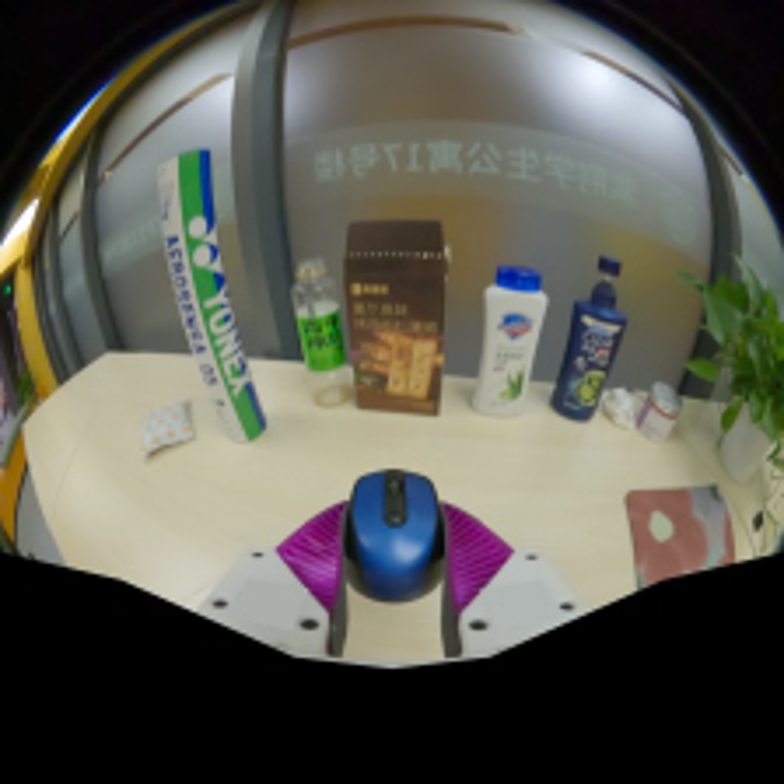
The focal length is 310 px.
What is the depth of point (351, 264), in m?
0.324
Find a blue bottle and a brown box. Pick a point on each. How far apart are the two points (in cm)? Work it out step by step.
Blue bottle: pixel (596, 327), depth ≈ 31.4 cm
Brown box: pixel (397, 271), depth ≈ 31.9 cm
Gap in the image plane ≈ 25.5 cm
Depth gap = 31.9 - 31.4 = 0.5 cm
Distance = √(gap in the image plane² + depth gap²) = √(25.5² + 0.5²) = 25.5 cm
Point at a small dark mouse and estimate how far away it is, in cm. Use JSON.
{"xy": [393, 547], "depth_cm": 11.1}
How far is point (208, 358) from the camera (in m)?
0.314
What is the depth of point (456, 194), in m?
0.426
